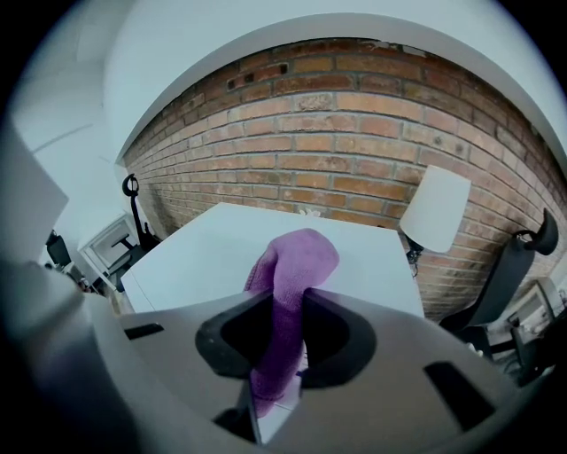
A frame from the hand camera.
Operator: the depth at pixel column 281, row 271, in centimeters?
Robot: about 10.3 cm
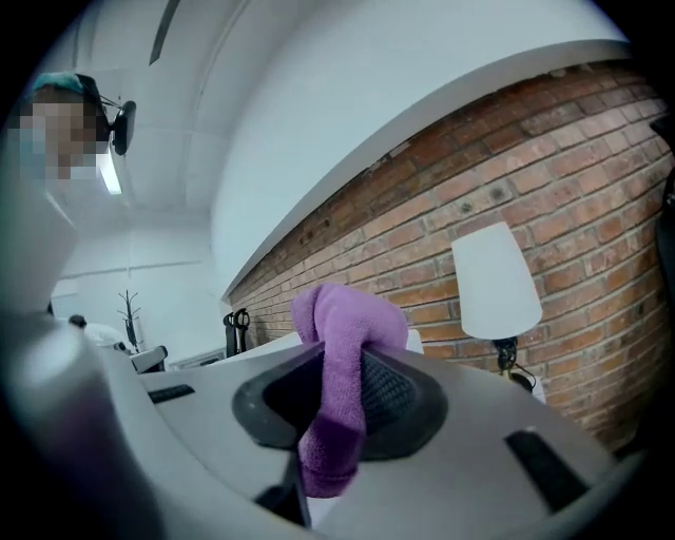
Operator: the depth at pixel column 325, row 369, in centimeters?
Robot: about 9.2 cm
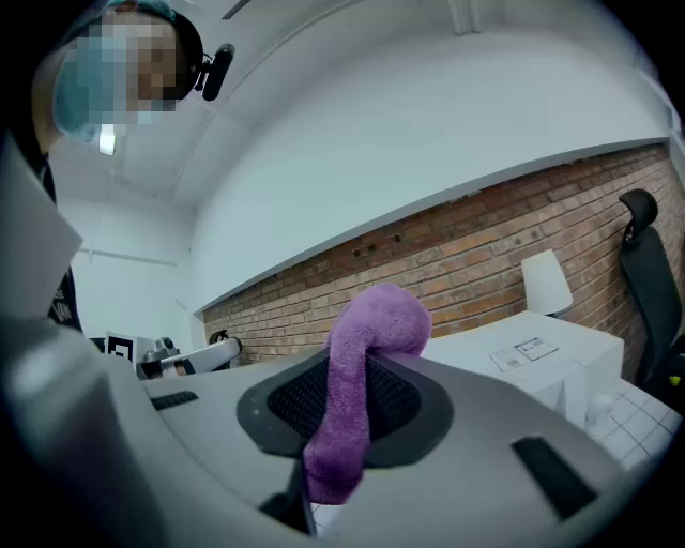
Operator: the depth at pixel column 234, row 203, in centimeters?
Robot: about 119.5 cm
